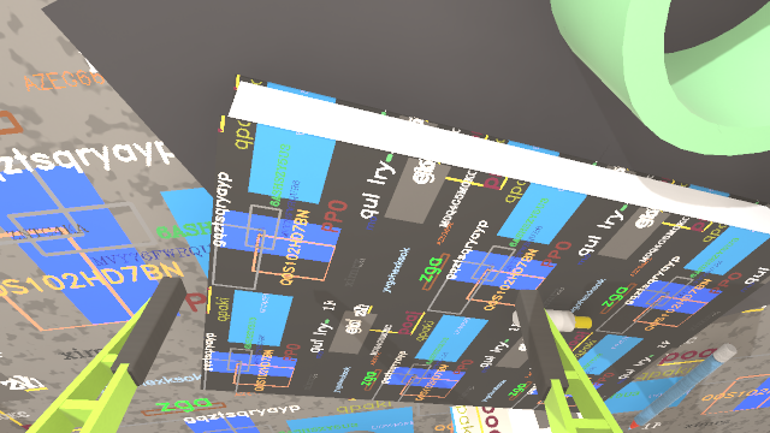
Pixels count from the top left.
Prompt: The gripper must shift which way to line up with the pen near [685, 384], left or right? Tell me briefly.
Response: Measured against the claw, the pen near [685, 384] lies right.

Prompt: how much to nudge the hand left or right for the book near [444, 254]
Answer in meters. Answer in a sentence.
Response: The lateral offset of the book near [444, 254] from the gripper fingertips is 0.032 m right.

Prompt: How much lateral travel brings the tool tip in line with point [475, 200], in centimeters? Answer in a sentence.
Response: With respect to the gripper tips, the lateral displacement of point [475, 200] is 4.1 cm right.

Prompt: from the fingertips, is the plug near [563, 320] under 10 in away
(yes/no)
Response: Yes

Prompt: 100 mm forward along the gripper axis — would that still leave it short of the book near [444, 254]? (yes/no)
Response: No

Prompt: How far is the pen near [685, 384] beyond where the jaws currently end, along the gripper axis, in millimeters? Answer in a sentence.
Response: Ignoring sideways offset, the pen near [685, 384] is ahead of the fingertips along the approach axis by 99 mm.

